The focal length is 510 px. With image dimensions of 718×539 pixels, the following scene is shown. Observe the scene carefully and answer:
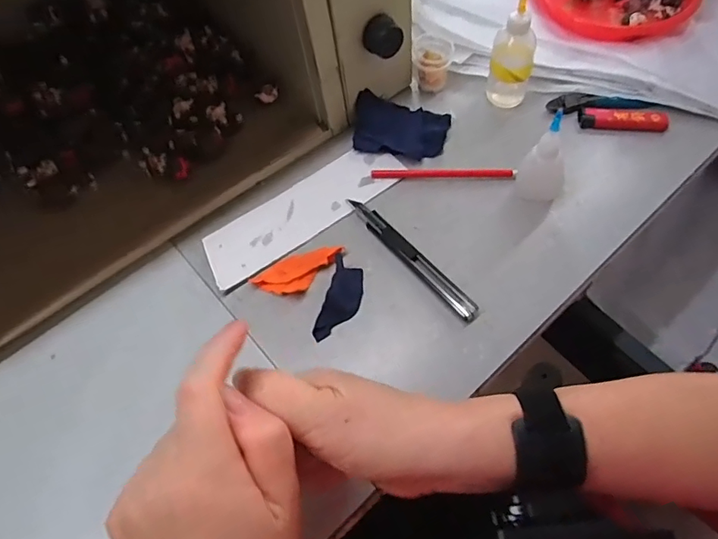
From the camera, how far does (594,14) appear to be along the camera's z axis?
0.55 m

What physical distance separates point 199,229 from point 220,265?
1.79 inches

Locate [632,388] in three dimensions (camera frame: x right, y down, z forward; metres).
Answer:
(0.148, 0.065, 0.259)

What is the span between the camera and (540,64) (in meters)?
0.49

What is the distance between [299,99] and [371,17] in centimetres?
10.6

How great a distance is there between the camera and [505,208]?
1.352 ft

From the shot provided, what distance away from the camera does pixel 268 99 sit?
474 mm

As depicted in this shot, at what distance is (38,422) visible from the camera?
14.37 inches

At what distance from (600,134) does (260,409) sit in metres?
0.40

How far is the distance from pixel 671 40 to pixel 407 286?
39.8cm

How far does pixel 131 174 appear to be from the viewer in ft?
1.53

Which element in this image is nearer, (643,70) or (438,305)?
(438,305)

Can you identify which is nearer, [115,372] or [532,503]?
[532,503]

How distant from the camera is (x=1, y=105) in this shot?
0.47m

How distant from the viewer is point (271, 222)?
432mm

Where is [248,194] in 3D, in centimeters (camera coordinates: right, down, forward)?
(-9.4, -6.5, 45.2)

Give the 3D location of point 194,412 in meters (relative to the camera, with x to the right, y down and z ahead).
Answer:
(-0.069, 0.061, 0.226)

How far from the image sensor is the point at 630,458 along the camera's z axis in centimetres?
24.9

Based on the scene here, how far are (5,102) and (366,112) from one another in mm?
313

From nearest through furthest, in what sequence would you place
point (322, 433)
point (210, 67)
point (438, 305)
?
point (322, 433), point (438, 305), point (210, 67)

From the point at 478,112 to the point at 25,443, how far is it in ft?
1.47

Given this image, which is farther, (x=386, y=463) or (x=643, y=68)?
(x=643, y=68)

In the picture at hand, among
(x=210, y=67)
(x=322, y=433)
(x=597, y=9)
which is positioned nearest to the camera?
(x=322, y=433)
